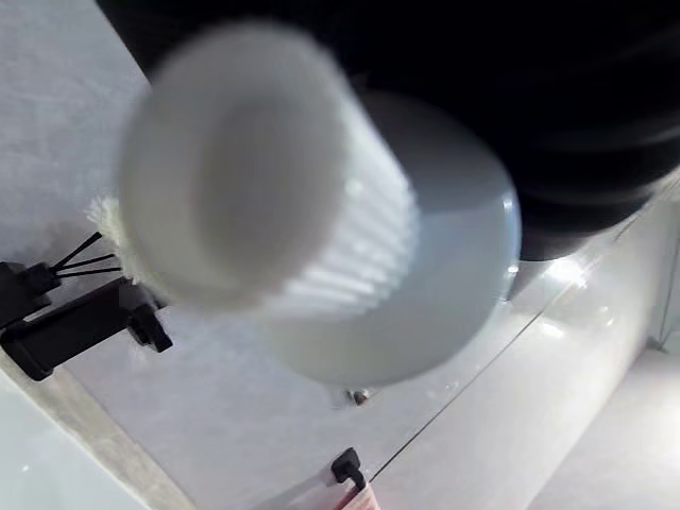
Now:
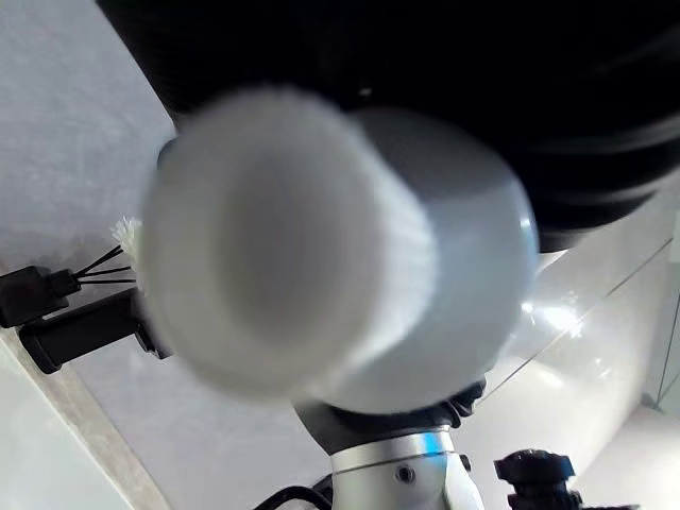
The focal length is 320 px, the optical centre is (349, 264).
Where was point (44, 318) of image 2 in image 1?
[25, 319]
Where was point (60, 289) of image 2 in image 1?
[38, 285]
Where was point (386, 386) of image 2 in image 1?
moved
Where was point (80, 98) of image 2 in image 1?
[34, 65]
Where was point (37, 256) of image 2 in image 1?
[9, 252]
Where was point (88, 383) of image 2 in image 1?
[86, 384]
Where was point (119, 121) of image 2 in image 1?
[82, 89]
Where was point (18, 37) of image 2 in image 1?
out of view
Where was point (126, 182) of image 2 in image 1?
[99, 160]
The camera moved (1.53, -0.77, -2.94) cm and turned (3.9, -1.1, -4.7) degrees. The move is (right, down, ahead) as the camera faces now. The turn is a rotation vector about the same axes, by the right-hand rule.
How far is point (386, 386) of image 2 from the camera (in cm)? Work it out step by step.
Same point in image 1: it moved, so can't triangulate
Estimated depth ≈ 6.8 cm
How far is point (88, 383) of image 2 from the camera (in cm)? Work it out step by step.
Same point in image 1: (86, 384)
Lens distortion: small
With the camera's turn undone = (86, 384) rotated by (-3.9, 1.1, 4.7) degrees = (80, 385)
Disparity in x = 80 - 88 = -8 px, too small to triangulate
Estimated depth ≈ 34.7 cm
